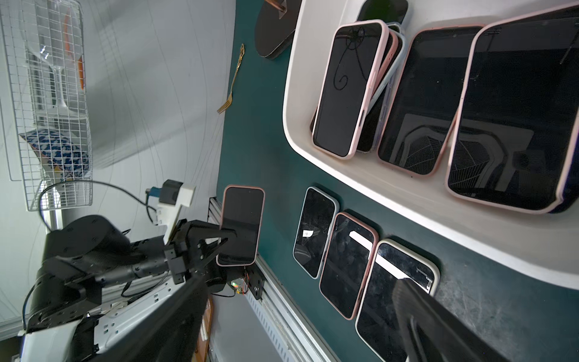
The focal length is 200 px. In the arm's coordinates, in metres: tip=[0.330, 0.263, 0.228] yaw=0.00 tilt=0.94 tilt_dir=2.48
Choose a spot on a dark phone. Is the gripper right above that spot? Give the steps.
Dark phone: pixel (425, 103)
Where the gripper would land: (430, 230)
Gap right in the picture: about 0.003 m
Gap up in the picture: about 0.139 m
Picture right, in the arm's axes = (cos(yaw), sin(yaw)) = (cos(0.00), sin(0.00)) = (1.000, 0.000)
Picture up, in the arm's axes = (-sin(yaw), cos(yaw)) = (0.000, 1.000)
Move = gap right * picture right + gap up * picture up = 0.003 * (1.000, 0.000) + 0.139 * (0.000, 1.000) = (0.003, 0.139) m
Goal = tip + move = (0.330, 0.263) + (0.003, 0.139) = (0.333, 0.402) m
Length of the move = sqrt(0.003^2 + 0.139^2) = 0.139 m
Lined up (within 0.02 m)? 0.139 >= 0.02, so no
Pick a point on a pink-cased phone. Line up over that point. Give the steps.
Pink-cased phone: pixel (383, 42)
Where the gripper would land: (430, 230)
Gap right in the picture: about -0.023 m
Gap up in the picture: about 0.197 m
Picture right, in the arm's axes = (cos(yaw), sin(yaw)) = (cos(0.00), sin(0.00)) = (1.000, 0.000)
Picture up, in the arm's axes = (-sin(yaw), cos(yaw)) = (0.000, 1.000)
Move = gap right * picture right + gap up * picture up = -0.023 * (1.000, 0.000) + 0.197 * (0.000, 1.000) = (-0.023, 0.197) m
Goal = tip + move = (0.330, 0.263) + (-0.023, 0.197) = (0.307, 0.460) m
Length of the move = sqrt((-0.023)^2 + 0.197^2) = 0.198 m
Lined up to begin with (within 0.02 m)? 0.198 >= 0.02, so no
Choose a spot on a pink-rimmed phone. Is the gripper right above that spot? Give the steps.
Pink-rimmed phone: pixel (360, 38)
Where the gripper would land: (430, 230)
Gap right in the picture: about -0.048 m
Gap up in the picture: about 0.213 m
Picture right, in the arm's axes = (cos(yaw), sin(yaw)) = (cos(0.00), sin(0.00)) = (1.000, 0.000)
Picture up, in the arm's axes = (-sin(yaw), cos(yaw)) = (0.000, 1.000)
Move = gap right * picture right + gap up * picture up = -0.048 * (1.000, 0.000) + 0.213 * (0.000, 1.000) = (-0.048, 0.213) m
Goal = tip + move = (0.330, 0.263) + (-0.048, 0.213) = (0.282, 0.476) m
Length of the move = sqrt((-0.048)^2 + 0.213^2) = 0.218 m
Lined up (within 0.02 m)? 0.218 >= 0.02, so no
